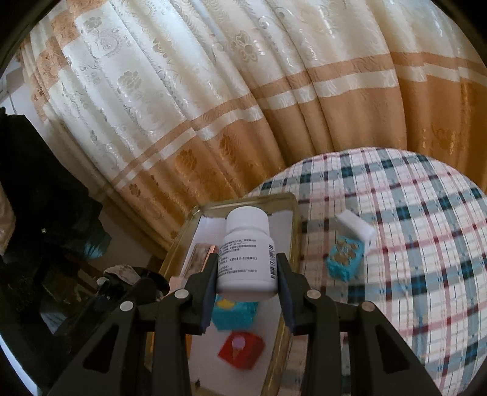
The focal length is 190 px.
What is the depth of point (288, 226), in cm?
27.5
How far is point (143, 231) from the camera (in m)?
1.107
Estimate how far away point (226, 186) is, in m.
0.705
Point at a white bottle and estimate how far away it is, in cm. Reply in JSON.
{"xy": [247, 254], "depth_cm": 9.5}
